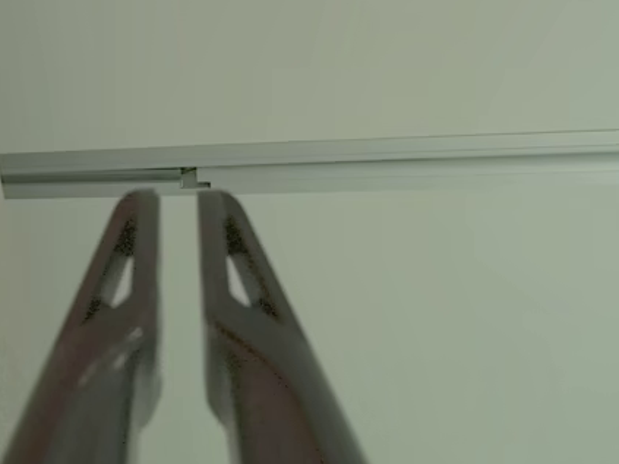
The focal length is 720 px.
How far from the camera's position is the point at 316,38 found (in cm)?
72.4

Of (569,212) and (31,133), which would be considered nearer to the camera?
(31,133)

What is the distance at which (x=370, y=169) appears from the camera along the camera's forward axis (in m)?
0.834

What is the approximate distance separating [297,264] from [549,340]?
1.213 feet

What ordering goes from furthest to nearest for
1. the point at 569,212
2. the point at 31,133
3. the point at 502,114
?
the point at 569,212
the point at 502,114
the point at 31,133

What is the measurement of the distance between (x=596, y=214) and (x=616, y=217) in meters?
0.027

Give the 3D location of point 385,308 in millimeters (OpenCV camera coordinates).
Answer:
(93, 96, 959)

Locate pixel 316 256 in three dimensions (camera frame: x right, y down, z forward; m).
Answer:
(0.007, 0.030, 0.896)

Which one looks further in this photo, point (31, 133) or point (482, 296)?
point (482, 296)

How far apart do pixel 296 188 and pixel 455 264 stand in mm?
233

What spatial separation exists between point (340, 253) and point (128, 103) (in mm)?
322

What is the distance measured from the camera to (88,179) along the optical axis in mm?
791

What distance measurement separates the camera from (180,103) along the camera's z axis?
2.439 feet

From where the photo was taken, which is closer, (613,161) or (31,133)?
(31,133)

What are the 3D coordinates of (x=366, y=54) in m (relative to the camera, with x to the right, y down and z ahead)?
(0.058, -0.182, 0.742)

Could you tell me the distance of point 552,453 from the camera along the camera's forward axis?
1.176m

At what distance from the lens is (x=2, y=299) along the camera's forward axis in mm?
420

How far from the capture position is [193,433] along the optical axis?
1.023 metres

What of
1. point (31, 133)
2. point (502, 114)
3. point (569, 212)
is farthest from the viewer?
point (569, 212)

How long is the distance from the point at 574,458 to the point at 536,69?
0.673 meters

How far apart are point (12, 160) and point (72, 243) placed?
13.1cm

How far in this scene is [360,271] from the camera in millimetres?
919

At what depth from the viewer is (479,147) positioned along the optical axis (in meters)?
0.830
